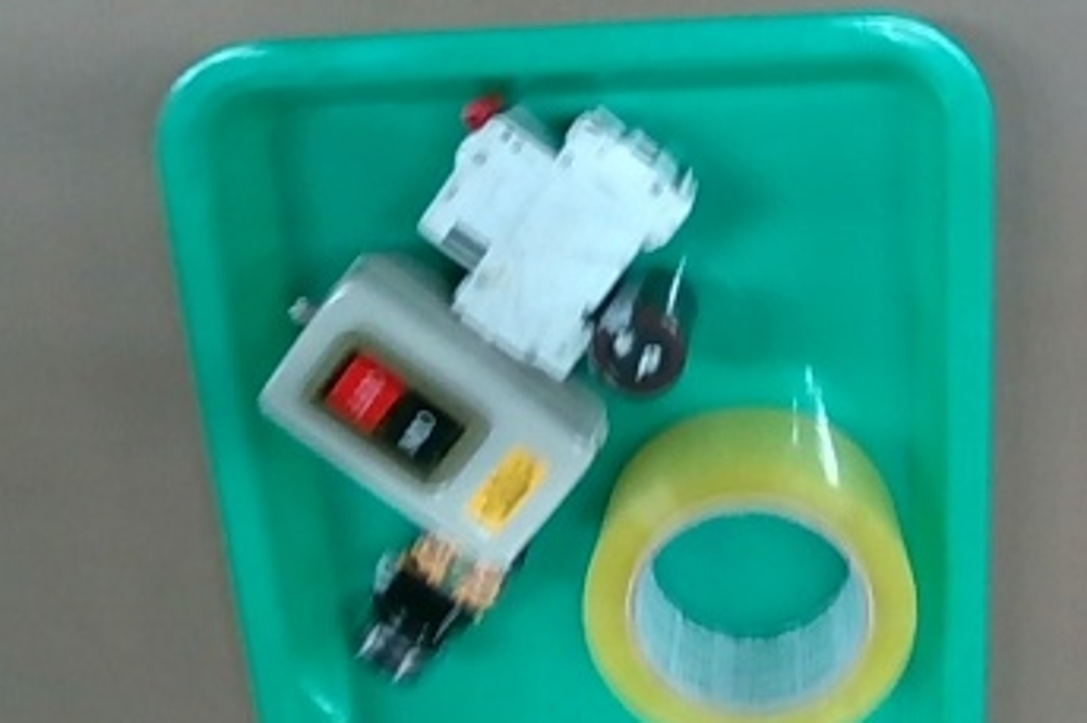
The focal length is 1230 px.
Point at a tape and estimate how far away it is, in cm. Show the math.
Location: (740, 699)
Edge pixels: (586, 584), (911, 584)
Size in the image = 911 - 586 = 325 px
Actual size ≈ 10.7 cm
Distance = focal length · actual size / size in the image = 1230 · 10.7 / 325 = 40.5 cm
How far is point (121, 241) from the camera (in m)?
0.424
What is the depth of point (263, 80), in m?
0.382
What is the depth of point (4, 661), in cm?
47.6
